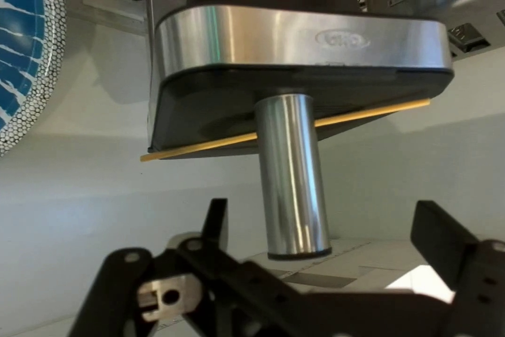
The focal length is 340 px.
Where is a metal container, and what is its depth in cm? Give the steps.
Location: (289, 170)
Opposite edges: (284, 95), (300, 258)
Span in the image = sqrt((300 - 284)**2 + (258 - 95)**2) = 164 px
Physical span ~ 8.0 cm
Distance = focal length * physical span / span in the image = 340 * 8.0 / 164 = 16.6 cm
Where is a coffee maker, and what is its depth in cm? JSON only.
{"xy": [275, 42], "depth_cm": 15.5}
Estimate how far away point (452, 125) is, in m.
0.658
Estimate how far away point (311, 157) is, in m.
0.173
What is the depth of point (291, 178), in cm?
16.8
